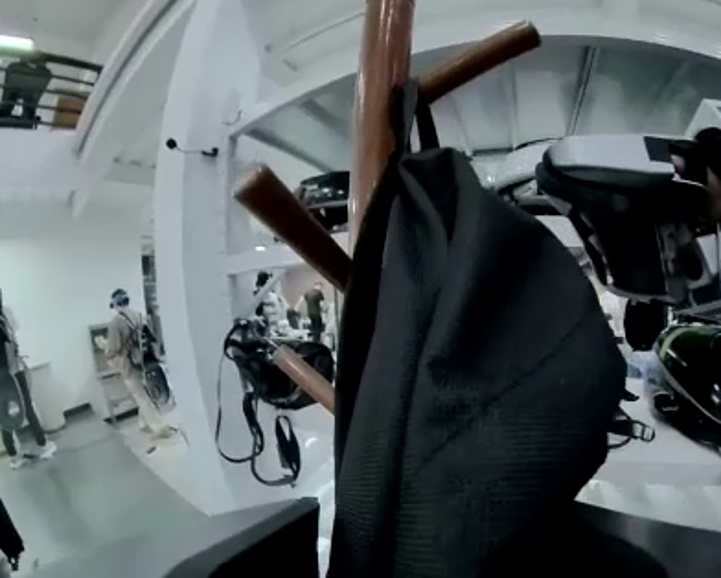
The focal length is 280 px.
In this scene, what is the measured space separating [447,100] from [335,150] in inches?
17.85

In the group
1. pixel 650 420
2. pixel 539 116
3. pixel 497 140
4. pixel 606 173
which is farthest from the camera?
pixel 497 140

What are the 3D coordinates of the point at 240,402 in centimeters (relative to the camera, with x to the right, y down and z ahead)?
(-37.4, 32.2, 77.9)

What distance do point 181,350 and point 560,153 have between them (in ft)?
3.18

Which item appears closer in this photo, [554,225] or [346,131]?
[554,225]

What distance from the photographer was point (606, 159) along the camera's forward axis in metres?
0.12

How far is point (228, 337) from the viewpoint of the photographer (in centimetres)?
71.2

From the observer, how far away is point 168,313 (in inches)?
32.48

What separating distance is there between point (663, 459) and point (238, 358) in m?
1.01

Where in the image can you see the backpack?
(462, 381)

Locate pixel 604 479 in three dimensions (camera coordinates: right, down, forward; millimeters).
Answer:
(433, 326, 297)

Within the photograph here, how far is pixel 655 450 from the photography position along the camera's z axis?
0.28 metres

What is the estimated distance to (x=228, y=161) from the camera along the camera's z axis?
2.746 feet

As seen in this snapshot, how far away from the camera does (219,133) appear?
819mm

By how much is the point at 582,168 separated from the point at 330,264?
15.4 cm

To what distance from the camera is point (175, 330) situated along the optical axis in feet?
2.64

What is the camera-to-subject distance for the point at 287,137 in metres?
0.91

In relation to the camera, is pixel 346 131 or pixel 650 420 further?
pixel 346 131
